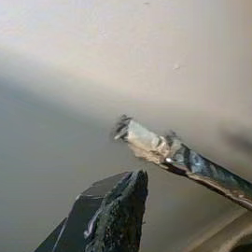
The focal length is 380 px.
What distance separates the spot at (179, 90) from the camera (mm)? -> Close to 409 millimeters.
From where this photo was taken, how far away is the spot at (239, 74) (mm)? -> It's 425 millimeters away.
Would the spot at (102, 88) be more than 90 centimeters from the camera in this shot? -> No.
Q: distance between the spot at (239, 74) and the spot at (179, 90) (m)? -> They're about 0.076 meters apart.
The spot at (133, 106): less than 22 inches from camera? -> Yes.
